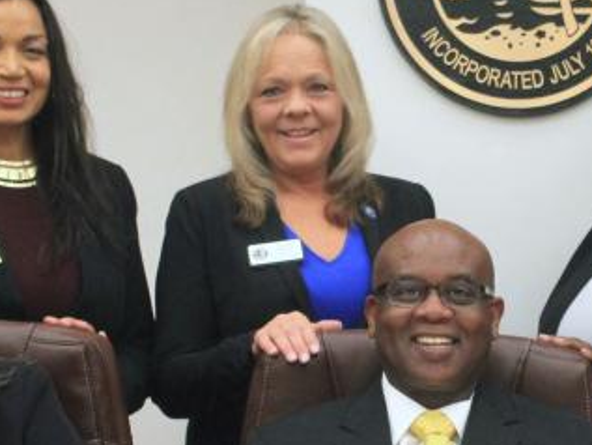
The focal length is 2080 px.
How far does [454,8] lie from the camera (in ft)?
14.4

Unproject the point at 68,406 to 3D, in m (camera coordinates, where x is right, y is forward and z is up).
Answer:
(-0.35, 3.23, -0.28)

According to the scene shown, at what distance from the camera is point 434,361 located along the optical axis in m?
3.17

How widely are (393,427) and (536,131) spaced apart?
1.38 meters

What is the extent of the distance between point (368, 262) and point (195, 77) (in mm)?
1495

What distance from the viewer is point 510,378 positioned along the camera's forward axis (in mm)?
3262

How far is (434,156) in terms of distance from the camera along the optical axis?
14.6ft

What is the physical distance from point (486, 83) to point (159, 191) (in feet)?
3.27

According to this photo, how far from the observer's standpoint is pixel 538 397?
10.7 feet

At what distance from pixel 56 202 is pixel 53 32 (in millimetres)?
299

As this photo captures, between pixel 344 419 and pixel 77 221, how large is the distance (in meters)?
0.68

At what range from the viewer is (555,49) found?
4.37 metres

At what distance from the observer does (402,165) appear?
446 centimetres

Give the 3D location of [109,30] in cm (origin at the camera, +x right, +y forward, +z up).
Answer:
(-44, 503, 46)

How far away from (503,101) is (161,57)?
3.27 feet

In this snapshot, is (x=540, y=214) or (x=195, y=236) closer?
(x=195, y=236)

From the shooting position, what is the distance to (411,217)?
369 centimetres

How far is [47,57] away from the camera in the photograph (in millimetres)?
3624

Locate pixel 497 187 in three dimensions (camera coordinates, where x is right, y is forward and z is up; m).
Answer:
(0.43, 4.41, 0.07)

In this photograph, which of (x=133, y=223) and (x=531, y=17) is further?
(x=531, y=17)

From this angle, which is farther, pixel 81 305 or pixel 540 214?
pixel 540 214
